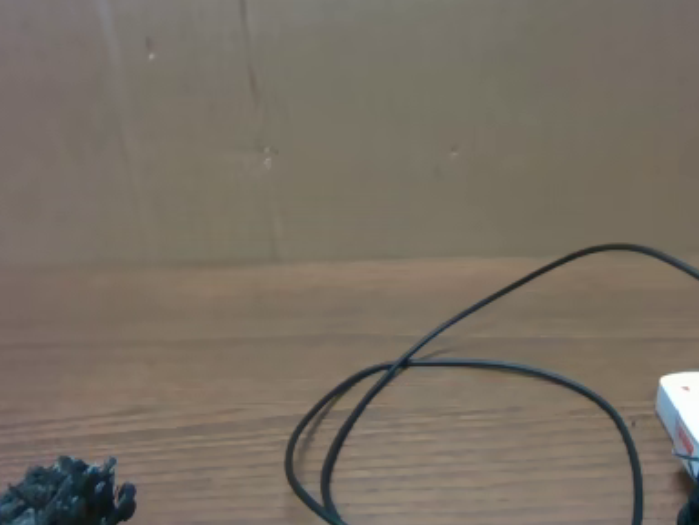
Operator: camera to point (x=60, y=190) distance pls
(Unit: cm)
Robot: About 67.3cm
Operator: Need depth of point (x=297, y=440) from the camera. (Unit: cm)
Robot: About 38.5cm
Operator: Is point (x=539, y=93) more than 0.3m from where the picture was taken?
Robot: Yes
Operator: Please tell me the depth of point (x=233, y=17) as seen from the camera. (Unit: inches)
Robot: About 22.7in
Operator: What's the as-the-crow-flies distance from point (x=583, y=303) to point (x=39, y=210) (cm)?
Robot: About 58.5cm
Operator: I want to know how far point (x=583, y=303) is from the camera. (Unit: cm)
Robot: About 50.7cm
